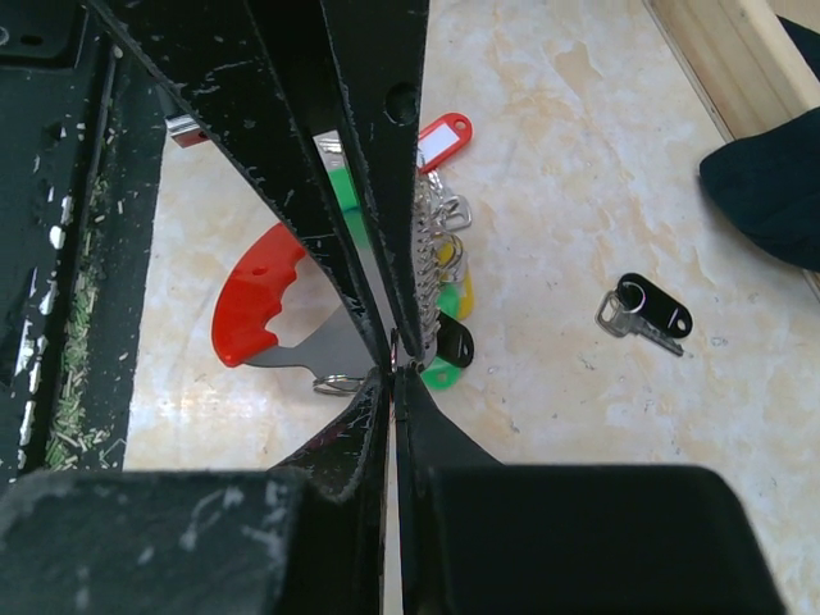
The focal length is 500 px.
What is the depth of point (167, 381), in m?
0.24
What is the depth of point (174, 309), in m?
0.25
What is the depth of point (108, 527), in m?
0.03
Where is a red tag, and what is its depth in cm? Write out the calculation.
Location: (449, 133)
Edges: (429, 124), (452, 154)
Size in the image = sqrt((452 - 429)^2 + (154 - 124)^2) = 38 px
Actual size ≈ 2.2 cm
Depth = focal length * actual size / size in the image = 500 * 2.2 / 38 = 28.9 cm
